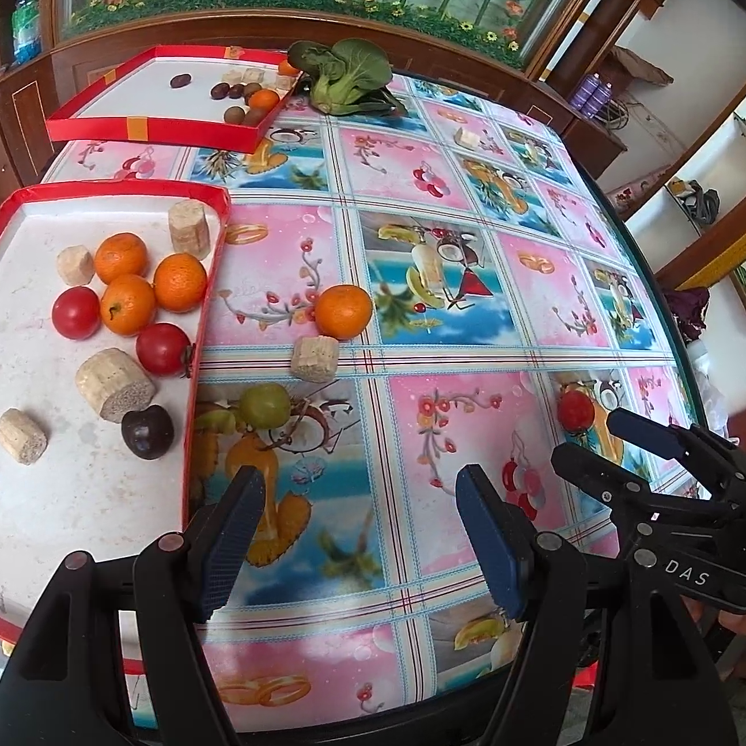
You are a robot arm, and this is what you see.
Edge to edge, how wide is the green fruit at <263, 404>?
27 millimetres
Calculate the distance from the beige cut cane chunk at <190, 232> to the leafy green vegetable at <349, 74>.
286 millimetres
